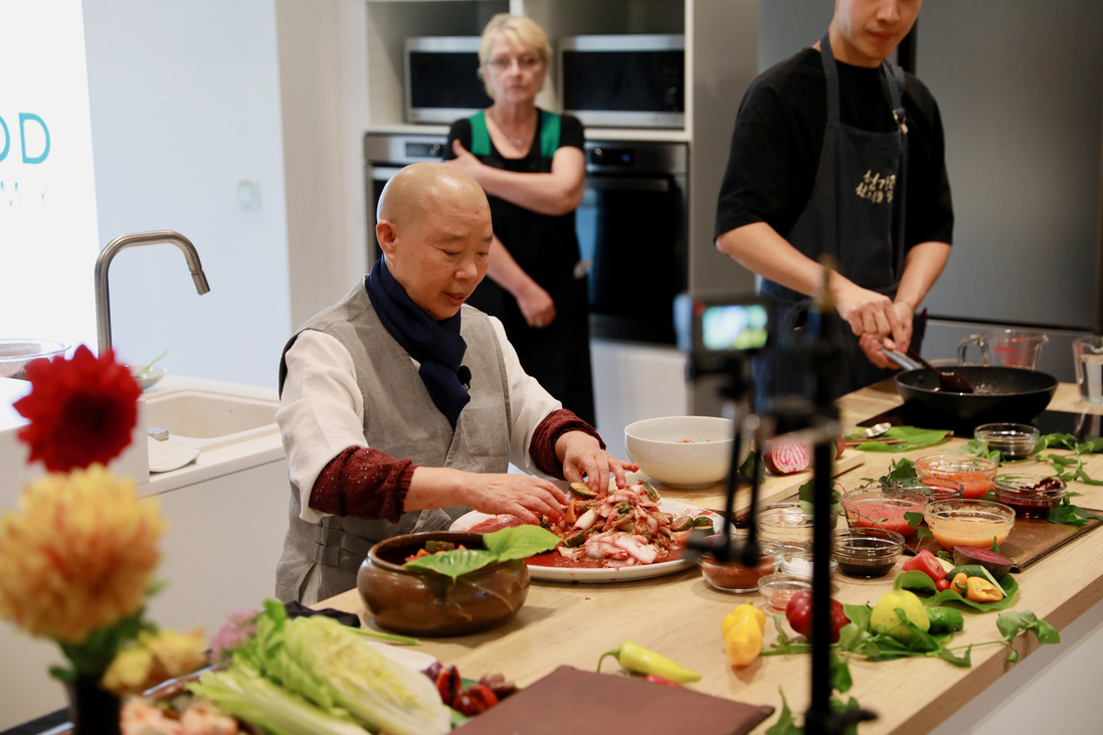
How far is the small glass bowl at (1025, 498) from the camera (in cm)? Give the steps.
Opposite edges: (993, 487), (1066, 491)
Physical size ≈ 10.8 cm
Size in the image = sqrt((1066 - 993)^2 + (491 - 487)^2) = 73 px
Focal length ≈ 1090 px
Distance = focal length * physical size / size in the image = 1090 * 10.8 / 73 = 161.3 cm
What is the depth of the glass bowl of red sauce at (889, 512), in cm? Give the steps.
Opposite edges: (841, 495), (923, 510)
Physical size ≈ 11.8 cm
Size in the image = sqrt((923 - 841)^2 + (510 - 495)^2) = 83 px
Distance = focal length * physical size / size in the image = 1090 * 11.8 / 83 = 155.0 cm
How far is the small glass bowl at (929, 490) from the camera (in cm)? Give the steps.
Opposite edges: (888, 485), (963, 488)
Physical size ≈ 11.4 cm
Size in the image = sqrt((963 - 888)^2 + (488 - 485)^2) = 75 px
Distance = focal length * physical size / size in the image = 1090 * 11.4 / 75 = 165.7 cm
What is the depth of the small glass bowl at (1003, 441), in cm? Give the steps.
Opposite edges: (974, 433), (1039, 438)
Physical size ≈ 11.5 cm
Size in the image = sqrt((1039 - 974)^2 + (438 - 433)^2) = 65 px
Distance = focal length * physical size / size in the image = 1090 * 11.5 / 65 = 192.8 cm
